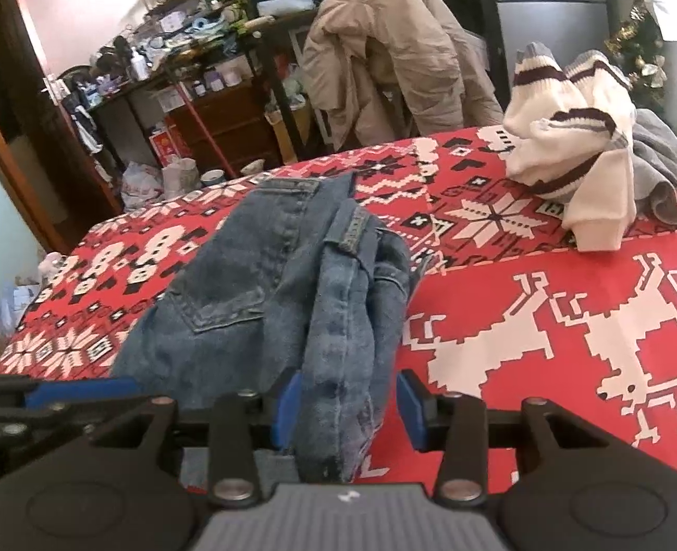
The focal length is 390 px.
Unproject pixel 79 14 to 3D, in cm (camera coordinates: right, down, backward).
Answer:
(-163.3, -164.1, -158.4)

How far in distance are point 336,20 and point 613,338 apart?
105.6cm

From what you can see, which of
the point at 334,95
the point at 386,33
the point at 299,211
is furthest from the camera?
the point at 334,95

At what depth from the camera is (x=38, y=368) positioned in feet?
1.242

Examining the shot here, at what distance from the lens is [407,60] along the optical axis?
910 millimetres

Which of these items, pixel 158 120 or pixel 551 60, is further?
pixel 158 120

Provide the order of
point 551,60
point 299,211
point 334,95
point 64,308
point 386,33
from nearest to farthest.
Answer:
point 299,211
point 551,60
point 64,308
point 386,33
point 334,95

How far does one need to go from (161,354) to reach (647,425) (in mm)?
321

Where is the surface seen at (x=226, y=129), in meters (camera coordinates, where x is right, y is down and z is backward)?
(-0.552, -0.721, -1.760)

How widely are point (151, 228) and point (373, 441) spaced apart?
1.675 feet

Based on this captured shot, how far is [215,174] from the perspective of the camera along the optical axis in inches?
74.12

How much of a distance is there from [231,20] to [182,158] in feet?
2.550

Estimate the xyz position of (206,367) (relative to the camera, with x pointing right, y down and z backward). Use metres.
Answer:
(-0.087, 0.060, -0.240)

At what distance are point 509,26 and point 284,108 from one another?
99.9 cm

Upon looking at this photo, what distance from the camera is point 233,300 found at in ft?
0.865

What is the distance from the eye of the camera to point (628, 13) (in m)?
0.873

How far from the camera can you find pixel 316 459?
157 millimetres

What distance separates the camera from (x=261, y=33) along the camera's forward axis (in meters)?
1.338

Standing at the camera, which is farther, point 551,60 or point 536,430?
point 551,60

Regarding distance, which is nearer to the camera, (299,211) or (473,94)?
(299,211)

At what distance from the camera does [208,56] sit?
1577 millimetres

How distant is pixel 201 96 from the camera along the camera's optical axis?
66.74 inches

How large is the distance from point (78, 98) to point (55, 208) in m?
1.145
